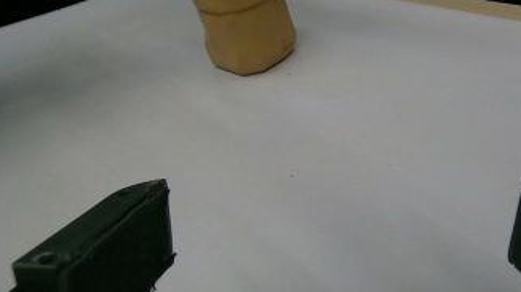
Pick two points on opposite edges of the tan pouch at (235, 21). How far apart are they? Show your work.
Real size ~ 7.2 cm
Edges: (206, 30), (286, 8)
Size in pixels = sqrt((286 - 206)**2 + (30 - 8)**2) = 83 px
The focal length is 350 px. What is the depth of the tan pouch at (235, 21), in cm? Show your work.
Distance from the camera = focal length * real size / size in pixels = 350 * 7.2 / 83 = 30.4 cm
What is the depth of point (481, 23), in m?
0.33
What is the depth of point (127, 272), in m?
0.07
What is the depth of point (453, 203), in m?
0.18
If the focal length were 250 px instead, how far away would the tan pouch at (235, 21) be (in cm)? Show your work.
Distance from the camera = focal length * real size / size in pixels = 250 * 7.2 / 83 = 21.7 cm
